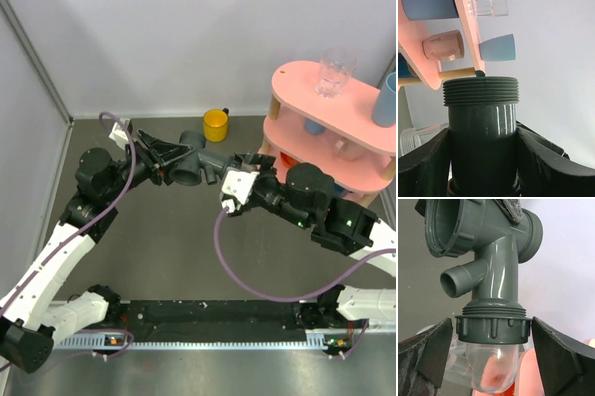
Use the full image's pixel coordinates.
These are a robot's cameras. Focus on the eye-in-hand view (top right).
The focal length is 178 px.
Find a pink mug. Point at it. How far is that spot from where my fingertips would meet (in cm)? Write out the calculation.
Where the fingertips would meet: at (483, 132), depth ≈ 14.9 cm
Pink mug: at (443, 45), depth ≈ 51.3 cm
Forward = object depth - fingertip depth = 51.3 - 14.9 = 36.4 cm
Right of the fingertips ≈ -11.5 cm
Down from the fingertips ≈ -20.4 cm
Straight-line distance = √(forward² + right² + down²) = √(36.4² + (-11.5)² + (-20.4)²) = 43.3 cm
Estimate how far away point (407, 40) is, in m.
0.448
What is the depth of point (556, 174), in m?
0.063
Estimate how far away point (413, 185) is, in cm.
6.3
